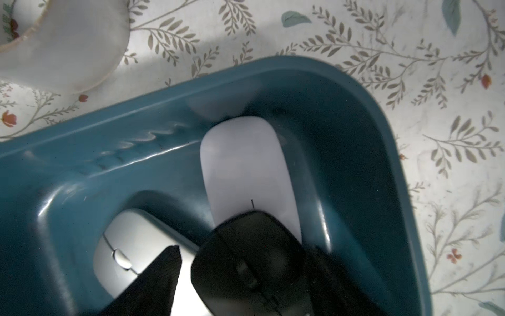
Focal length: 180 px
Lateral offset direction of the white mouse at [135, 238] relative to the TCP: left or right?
The white mouse at [135, 238] lies to the gripper's left.
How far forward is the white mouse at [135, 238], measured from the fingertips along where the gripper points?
Along the tool axis, the white mouse at [135, 238] sits beyond the tool tip by 0.7 inches.
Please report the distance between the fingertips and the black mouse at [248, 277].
The straight-line distance between the gripper tips and the black mouse at [248, 277] is 0.4 inches.
